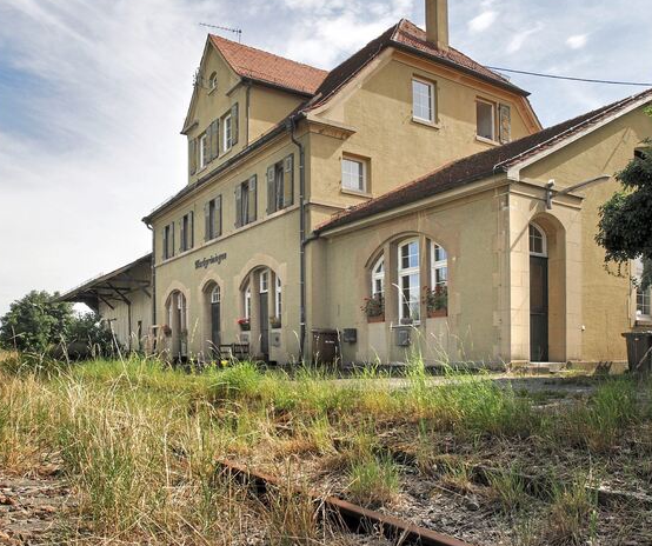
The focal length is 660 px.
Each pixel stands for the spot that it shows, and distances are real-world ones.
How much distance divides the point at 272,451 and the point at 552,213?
11049 millimetres

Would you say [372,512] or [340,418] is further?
[340,418]

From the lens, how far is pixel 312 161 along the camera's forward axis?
19854mm

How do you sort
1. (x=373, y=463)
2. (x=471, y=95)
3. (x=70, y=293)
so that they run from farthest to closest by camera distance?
1. (x=70, y=293)
2. (x=471, y=95)
3. (x=373, y=463)

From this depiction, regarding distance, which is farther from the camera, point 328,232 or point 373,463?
point 328,232

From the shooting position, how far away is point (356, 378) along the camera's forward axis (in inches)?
327

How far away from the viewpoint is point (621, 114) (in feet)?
53.7

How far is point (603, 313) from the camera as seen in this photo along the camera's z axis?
53.0 feet

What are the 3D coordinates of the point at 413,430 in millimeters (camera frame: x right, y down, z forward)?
(792, 1419, 6011)

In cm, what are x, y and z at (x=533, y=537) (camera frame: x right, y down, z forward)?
(109, 139, 351)

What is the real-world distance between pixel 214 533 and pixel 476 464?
1.92 meters

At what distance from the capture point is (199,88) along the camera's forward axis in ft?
94.8

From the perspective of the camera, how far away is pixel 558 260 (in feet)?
50.4

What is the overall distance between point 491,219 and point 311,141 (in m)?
7.41

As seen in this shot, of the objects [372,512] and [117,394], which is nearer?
[372,512]

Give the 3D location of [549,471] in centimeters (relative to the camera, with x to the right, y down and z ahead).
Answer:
(147, 130, 438)

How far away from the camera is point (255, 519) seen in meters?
4.22

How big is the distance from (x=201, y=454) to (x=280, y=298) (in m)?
16.9

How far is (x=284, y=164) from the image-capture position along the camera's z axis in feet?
69.8

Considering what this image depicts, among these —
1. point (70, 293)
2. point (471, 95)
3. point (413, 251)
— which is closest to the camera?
point (413, 251)

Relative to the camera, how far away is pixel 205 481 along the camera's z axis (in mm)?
4398

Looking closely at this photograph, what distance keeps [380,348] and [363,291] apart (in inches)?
70.3

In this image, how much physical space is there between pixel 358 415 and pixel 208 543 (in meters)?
3.22
